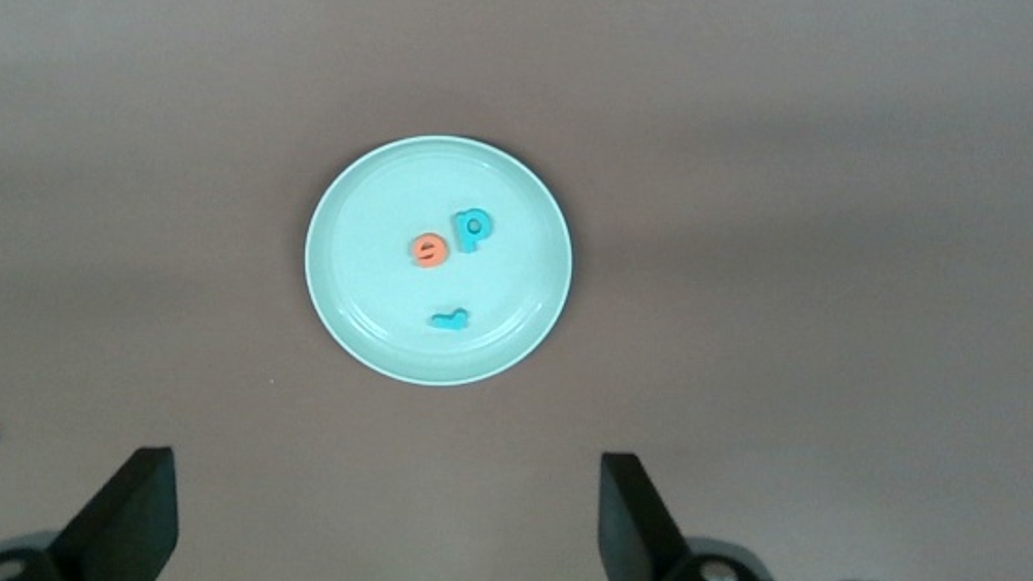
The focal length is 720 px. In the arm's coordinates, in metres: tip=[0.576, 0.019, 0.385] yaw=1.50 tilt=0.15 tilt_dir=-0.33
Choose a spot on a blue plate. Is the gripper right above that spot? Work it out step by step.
Blue plate: pixel (440, 263)
Where the gripper would land: (440, 156)
Gap right in the image: about -0.002 m
Gap up in the image: about -0.085 m
Image right, in the arm's axes = (cos(yaw), sin(yaw)) = (cos(1.50), sin(1.50)) = (0.071, 0.997)
Image up, in the arm's axes = (-sin(yaw), cos(yaw)) = (-0.997, 0.071)
Move = gap right * image right + gap up * image up = -0.002 * (0.071, 0.997) + (-0.085) * (-0.997, 0.071) = (0.085, -0.008) m
New position = tip + move = (0.576, 0.019) + (0.085, -0.008) = (0.661, 0.011) m
Distance to move = sqrt(0.085^2 + (-0.008)^2) = 0.085 m
Lined up (within 0.02 m)? 0.085 >= 0.02, so no
